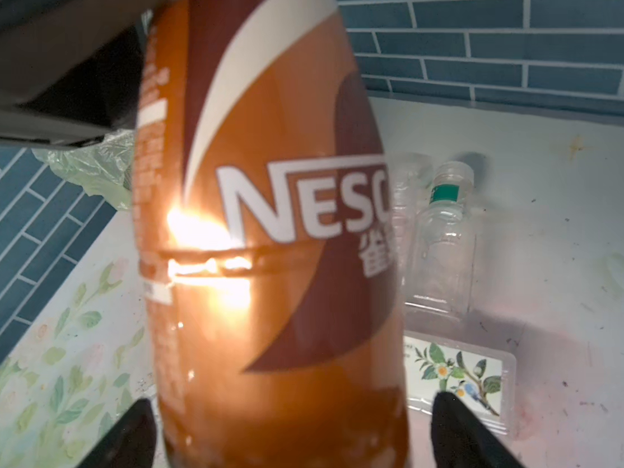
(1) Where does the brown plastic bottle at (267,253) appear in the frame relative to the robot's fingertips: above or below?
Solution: Above.
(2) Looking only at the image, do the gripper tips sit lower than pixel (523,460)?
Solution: No.
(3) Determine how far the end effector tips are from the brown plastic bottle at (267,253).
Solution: Around 4.9 centimeters.
